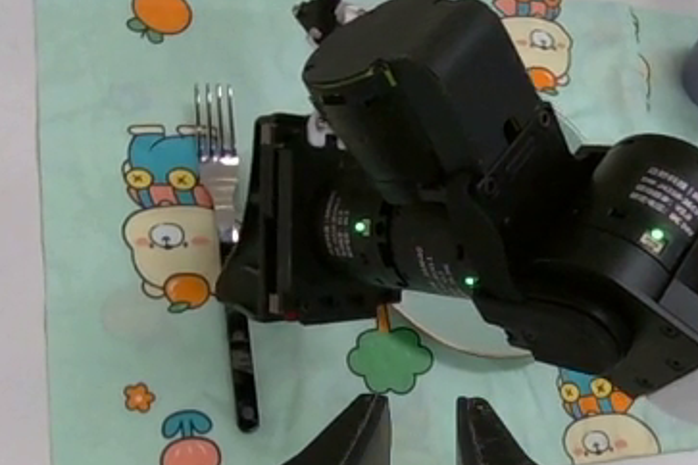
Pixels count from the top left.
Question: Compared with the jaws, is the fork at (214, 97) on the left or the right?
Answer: Left

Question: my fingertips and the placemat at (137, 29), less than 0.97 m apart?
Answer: Yes

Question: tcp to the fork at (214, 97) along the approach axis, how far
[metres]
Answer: 0.335 m

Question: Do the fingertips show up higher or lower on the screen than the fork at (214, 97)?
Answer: Lower

